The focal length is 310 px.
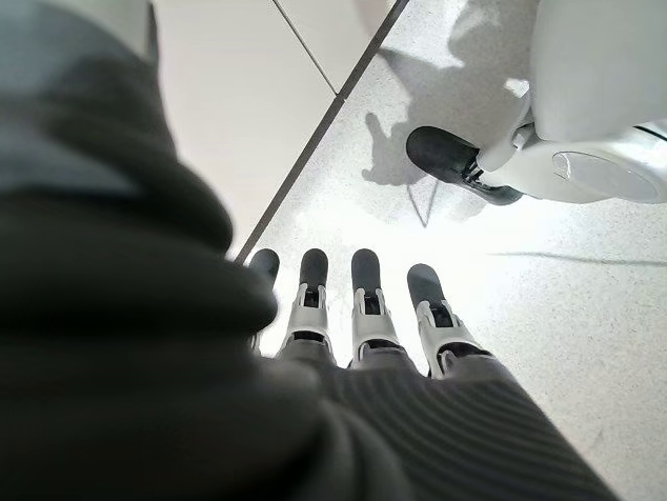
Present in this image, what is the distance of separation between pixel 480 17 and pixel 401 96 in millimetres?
148

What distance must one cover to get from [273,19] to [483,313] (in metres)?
0.479

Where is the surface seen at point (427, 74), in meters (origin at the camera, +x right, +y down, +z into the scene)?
(0.145, -0.274, 0.502)

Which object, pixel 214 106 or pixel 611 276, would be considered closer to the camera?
pixel 214 106

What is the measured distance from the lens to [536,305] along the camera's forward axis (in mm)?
490

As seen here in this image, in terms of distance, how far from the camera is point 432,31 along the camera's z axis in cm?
49.3

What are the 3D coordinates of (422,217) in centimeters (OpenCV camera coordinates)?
(14.5, -5.4, 52.6)

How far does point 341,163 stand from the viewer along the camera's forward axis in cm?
54.1

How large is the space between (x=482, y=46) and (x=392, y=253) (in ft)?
1.090

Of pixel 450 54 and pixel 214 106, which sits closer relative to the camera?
pixel 214 106

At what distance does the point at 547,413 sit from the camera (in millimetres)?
491

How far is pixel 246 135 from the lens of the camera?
0.339 metres

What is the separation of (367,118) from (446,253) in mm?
255

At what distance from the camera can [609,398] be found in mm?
470

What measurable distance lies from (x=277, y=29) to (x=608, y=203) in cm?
48.9

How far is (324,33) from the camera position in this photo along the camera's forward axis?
35.5 cm

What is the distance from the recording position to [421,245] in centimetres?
53.1

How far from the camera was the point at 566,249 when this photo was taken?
47.8cm

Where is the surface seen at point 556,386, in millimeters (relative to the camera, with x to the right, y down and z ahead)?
(329, 202, 487)

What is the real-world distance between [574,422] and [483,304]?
0.210m
